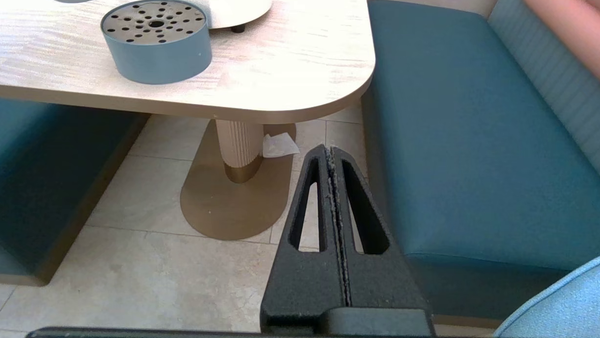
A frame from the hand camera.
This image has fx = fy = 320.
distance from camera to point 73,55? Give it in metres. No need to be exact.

0.40 metres

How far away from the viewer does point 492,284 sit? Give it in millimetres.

657 millimetres

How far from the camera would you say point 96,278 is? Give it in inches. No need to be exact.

36 inches

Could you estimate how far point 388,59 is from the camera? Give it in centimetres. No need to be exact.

100 centimetres

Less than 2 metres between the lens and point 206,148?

yes

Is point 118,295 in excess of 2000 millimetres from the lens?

no

